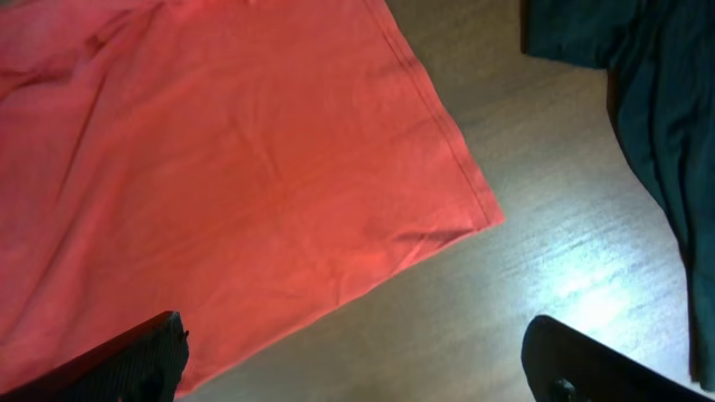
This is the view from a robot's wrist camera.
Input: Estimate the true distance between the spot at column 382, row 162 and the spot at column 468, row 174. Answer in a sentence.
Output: The real-world distance between the spot at column 382, row 162 and the spot at column 468, row 174 is approximately 8.2 cm.
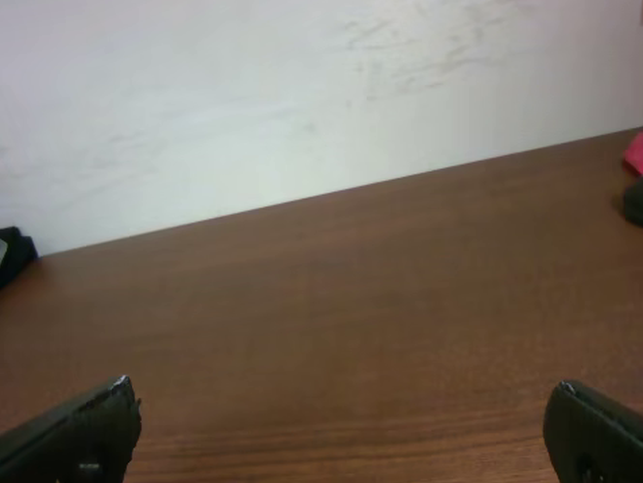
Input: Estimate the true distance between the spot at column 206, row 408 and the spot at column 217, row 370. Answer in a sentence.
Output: The real-world distance between the spot at column 206, row 408 and the spot at column 217, row 370 is approximately 3.9 cm.
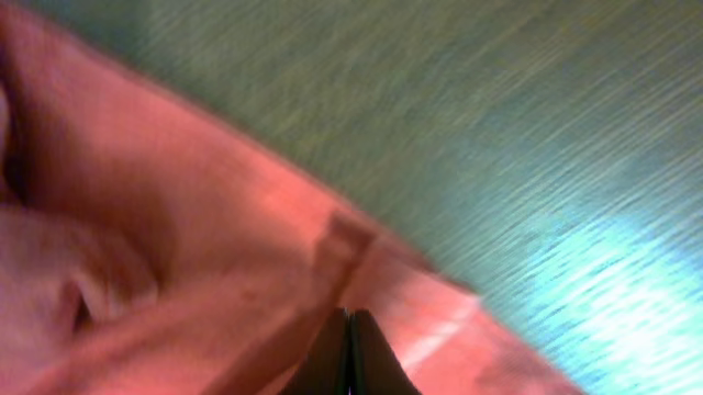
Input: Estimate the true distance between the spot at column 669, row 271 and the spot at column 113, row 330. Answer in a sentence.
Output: The real-world distance between the spot at column 669, row 271 and the spot at column 113, row 330 is approximately 19.0 cm.
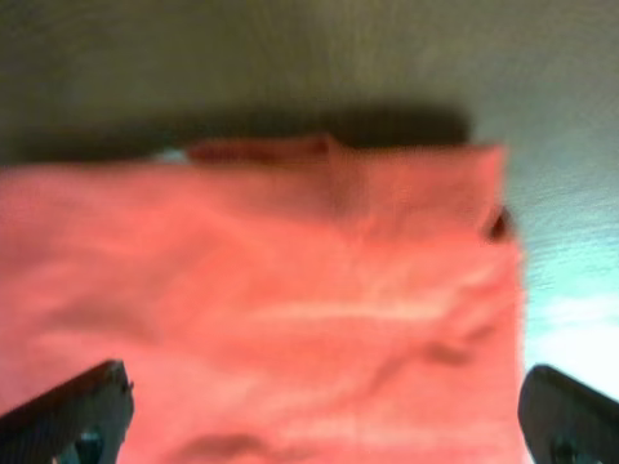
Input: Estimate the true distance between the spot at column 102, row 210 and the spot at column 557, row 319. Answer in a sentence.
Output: The real-world distance between the spot at column 102, row 210 and the spot at column 557, row 319 is approximately 20.2 cm.
